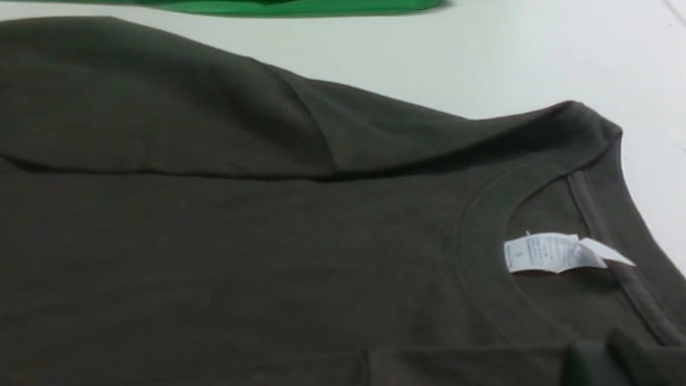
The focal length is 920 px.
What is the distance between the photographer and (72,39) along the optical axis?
1.847 ft

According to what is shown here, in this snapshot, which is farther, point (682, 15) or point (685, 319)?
point (682, 15)

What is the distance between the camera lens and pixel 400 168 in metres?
0.469

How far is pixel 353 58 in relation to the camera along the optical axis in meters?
0.594

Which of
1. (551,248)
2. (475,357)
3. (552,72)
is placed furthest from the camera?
(552,72)

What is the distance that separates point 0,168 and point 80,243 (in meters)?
0.080

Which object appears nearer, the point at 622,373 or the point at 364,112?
the point at 622,373

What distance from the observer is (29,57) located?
1.836 ft

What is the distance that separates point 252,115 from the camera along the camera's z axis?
19.85 inches

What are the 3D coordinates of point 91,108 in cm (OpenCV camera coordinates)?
(-13.9, -4.7, 51.4)

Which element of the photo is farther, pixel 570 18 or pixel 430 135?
pixel 570 18

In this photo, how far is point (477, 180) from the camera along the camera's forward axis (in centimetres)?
46.6

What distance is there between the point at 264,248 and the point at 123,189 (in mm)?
87

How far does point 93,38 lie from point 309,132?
162 mm

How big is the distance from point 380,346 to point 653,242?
0.142 meters

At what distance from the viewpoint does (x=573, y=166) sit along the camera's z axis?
0.468 m

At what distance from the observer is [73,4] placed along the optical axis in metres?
0.661

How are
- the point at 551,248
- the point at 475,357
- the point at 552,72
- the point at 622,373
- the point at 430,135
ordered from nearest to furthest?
the point at 622,373, the point at 475,357, the point at 551,248, the point at 430,135, the point at 552,72

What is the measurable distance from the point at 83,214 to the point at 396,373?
0.179 meters

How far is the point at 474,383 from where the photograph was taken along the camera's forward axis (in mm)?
347

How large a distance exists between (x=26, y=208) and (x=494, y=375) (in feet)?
0.782

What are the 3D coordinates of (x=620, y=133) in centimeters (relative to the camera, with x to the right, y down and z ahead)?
(15.0, -3.2, 49.1)

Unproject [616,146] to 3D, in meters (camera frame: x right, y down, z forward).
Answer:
(0.145, -0.025, 0.482)
